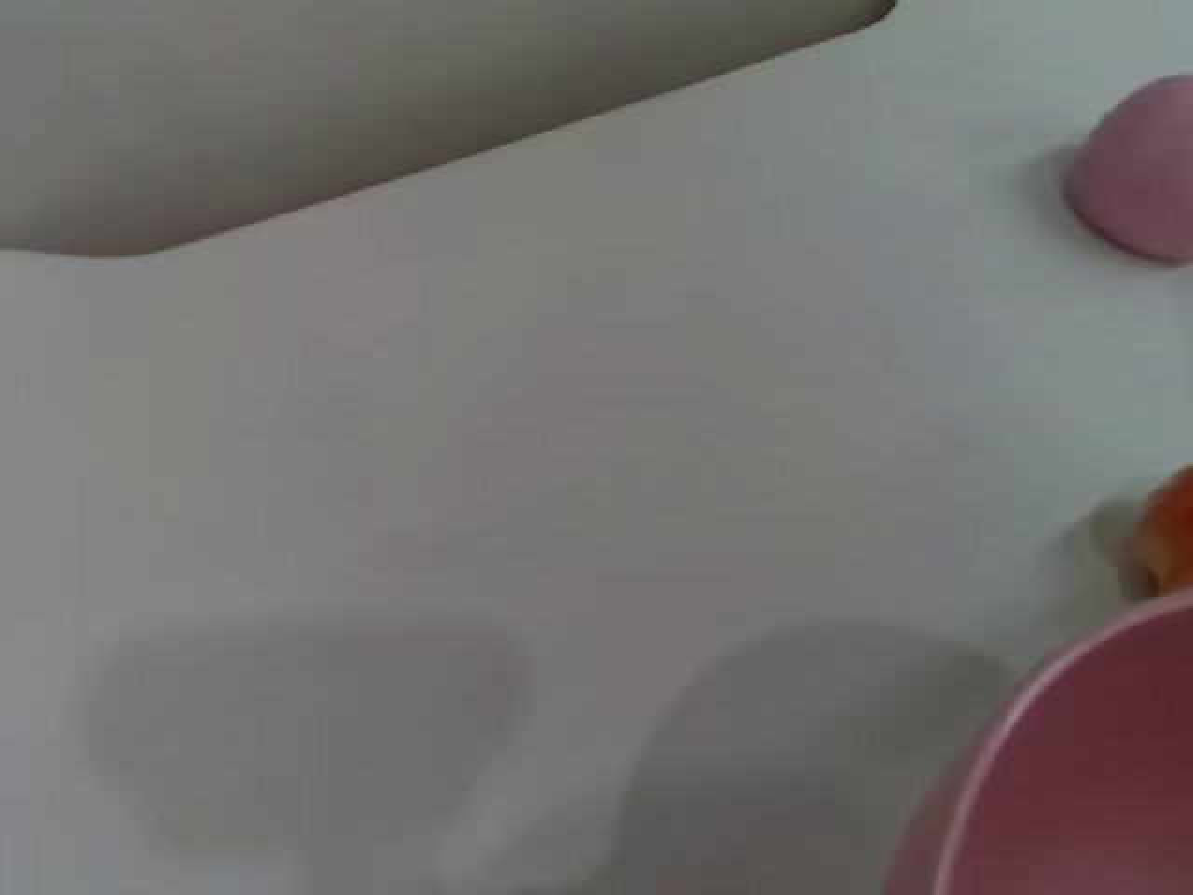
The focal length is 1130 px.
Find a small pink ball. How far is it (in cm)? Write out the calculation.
Location: (1128, 185)
Opposite edges: (1129, 96), (1129, 250)
Size in pixels = 250 - 96 = 154 px
True size: about 5.6 cm
Depth = focal length * true size / size in pixels = 1130 * 5.6 / 154 = 41.1 cm
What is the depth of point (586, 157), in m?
0.41
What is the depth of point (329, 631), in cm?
30.0
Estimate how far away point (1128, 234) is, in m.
0.42
